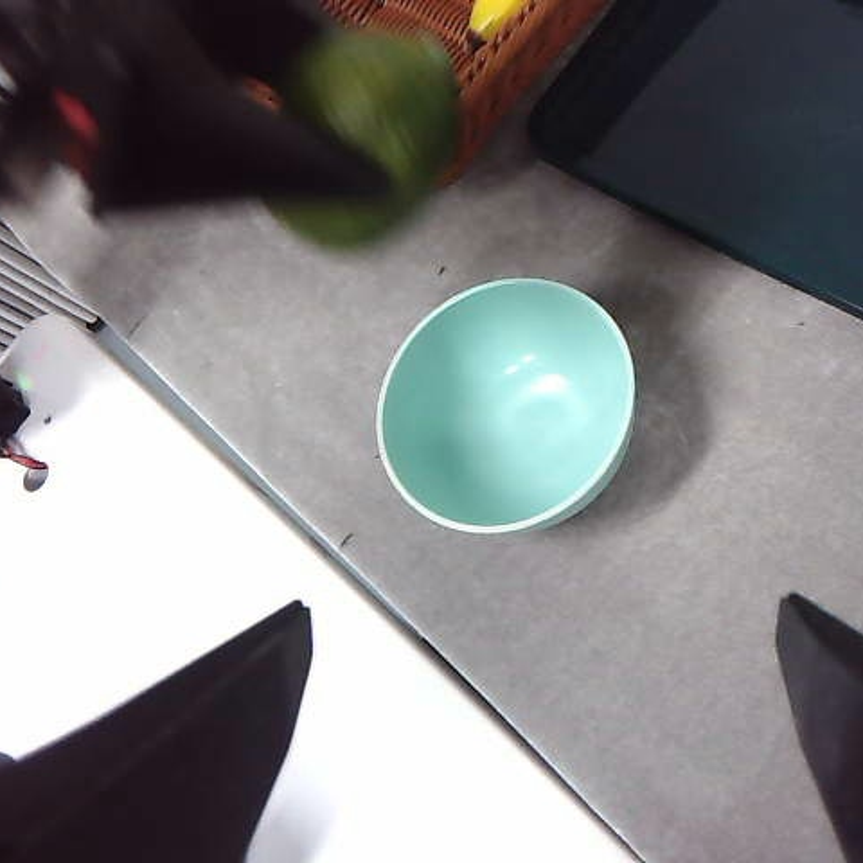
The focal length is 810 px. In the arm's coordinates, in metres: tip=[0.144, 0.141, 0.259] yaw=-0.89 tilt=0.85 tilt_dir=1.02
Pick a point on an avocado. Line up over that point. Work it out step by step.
Avocado: pixel (364, 128)
Where the gripper would land: (747, 729)
Offset right in the picture ~ -0.073 m
Offset up in the picture ~ 0.153 m
Picture right, in the arm's axes = (cos(yaw), sin(yaw)) = (cos(-0.89), sin(-0.89)) = (0.629, -0.777)
Picture up, in the arm's axes = (-sin(yaw), cos(yaw)) = (0.777, 0.629)
Move = offset right * picture right + offset up * picture up = -0.073 * (0.629, -0.777) + 0.153 * (0.777, 0.629) = (0.073, 0.153) m
New position = tip + move = (0.144, 0.141) + (0.073, 0.153) = (0.217, 0.294) m
Length of the move = sqrt(0.073**2 + 0.153**2) = 0.170 m
Lined up before moving (within 0.02 m)? 0.170 >= 0.02, so no
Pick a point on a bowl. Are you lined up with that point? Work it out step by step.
Bowl: pixel (506, 407)
Where the gripper would land: (747, 729)
Offset right in the picture ~ -0.102 m
Offset up in the picture ~ 0.150 m
Picture right, in the arm's axes = (cos(yaw), sin(yaw)) = (cos(-0.89), sin(-0.89)) = (0.629, -0.777)
Picture up, in the arm's axes = (-sin(yaw), cos(yaw)) = (0.777, 0.629)
Move = offset right * picture right + offset up * picture up = -0.102 * (0.629, -0.777) + 0.150 * (0.777, 0.629) = (0.052, 0.174) m
New position = tip + move = (0.144, 0.141) + (0.052, 0.174) = (0.196, 0.315) m
Length of the move = sqrt(0.052**2 + 0.174**2) = 0.182 m
Lined up (within 0.02 m)? 0.182 >= 0.02, so no
